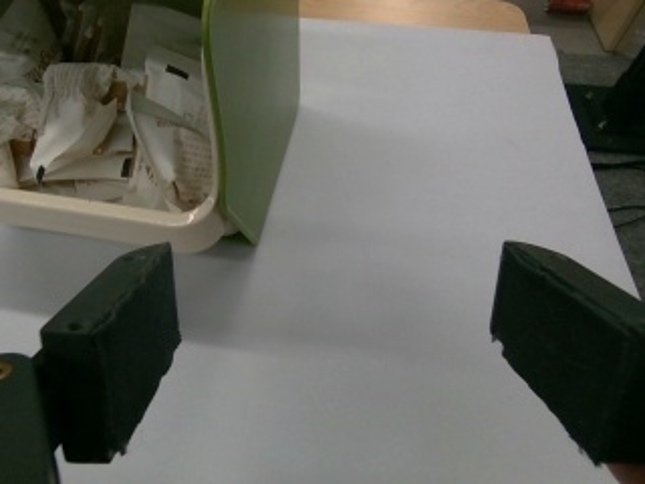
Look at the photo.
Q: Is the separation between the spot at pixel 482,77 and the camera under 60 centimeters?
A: yes
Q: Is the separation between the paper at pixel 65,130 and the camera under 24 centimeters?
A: yes
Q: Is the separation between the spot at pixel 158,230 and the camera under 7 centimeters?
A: no
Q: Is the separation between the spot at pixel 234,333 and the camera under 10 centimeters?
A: no
